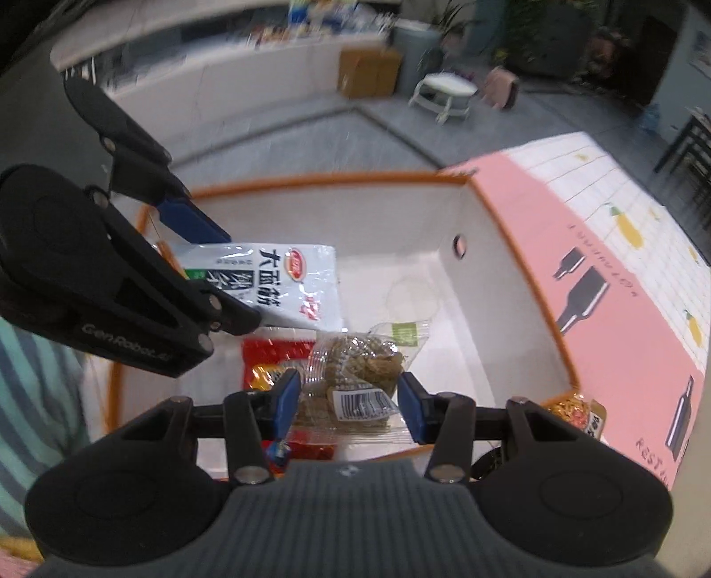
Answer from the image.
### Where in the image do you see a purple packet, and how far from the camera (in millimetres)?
not visible

